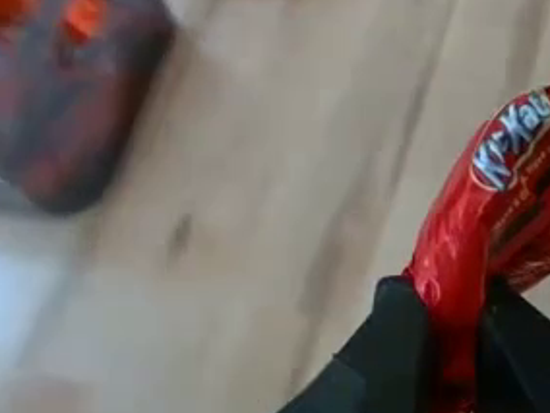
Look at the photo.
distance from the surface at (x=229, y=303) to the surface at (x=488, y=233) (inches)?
6.7

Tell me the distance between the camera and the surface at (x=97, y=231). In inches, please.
11.3

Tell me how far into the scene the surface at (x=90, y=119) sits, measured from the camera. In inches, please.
10.9

